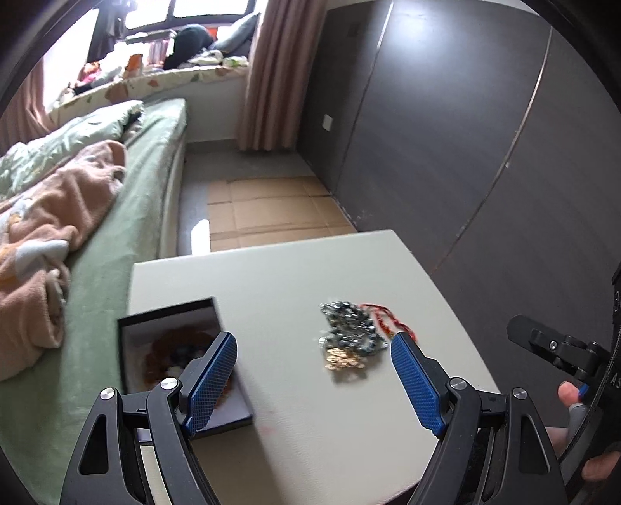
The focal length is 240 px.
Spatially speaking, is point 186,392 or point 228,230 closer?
point 186,392

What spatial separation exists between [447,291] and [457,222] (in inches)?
9.15

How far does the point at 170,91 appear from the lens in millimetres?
1003

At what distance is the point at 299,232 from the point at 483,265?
0.76 meters

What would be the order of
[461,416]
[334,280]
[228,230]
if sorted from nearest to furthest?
[461,416]
[334,280]
[228,230]

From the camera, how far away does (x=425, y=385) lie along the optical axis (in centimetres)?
7.3

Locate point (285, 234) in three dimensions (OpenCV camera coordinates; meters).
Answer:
(-0.116, -0.158, 1.047)

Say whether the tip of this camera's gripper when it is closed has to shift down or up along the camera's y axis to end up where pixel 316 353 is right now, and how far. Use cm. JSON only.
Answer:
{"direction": "down", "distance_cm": 5.8}

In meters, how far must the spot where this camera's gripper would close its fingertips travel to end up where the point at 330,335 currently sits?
0.15

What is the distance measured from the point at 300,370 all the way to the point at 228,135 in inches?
67.94

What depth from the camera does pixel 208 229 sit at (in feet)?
3.20

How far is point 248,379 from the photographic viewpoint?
0.22 m

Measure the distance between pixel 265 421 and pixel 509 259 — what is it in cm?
66.9

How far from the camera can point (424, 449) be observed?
18.7cm

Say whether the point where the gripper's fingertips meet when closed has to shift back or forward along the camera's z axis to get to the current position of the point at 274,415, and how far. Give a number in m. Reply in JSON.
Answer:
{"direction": "forward", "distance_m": 0.069}

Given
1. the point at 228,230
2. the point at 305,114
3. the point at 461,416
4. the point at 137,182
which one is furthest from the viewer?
the point at 305,114

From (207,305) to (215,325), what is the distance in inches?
1.14

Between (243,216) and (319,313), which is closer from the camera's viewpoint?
(319,313)

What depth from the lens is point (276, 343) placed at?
254 millimetres

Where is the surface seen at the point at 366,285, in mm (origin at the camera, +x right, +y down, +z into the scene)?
(78, 23, 334)

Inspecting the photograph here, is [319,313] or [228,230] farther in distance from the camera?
[228,230]

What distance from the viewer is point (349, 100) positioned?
98.8 cm

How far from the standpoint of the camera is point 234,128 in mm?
1429

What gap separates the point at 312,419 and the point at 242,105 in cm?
167.9

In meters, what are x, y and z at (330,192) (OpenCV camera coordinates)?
(0.105, -0.450, 1.342)

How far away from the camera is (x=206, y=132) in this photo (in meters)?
1.36

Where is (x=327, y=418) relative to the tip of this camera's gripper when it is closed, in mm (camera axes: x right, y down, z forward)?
(16, 114, 77)
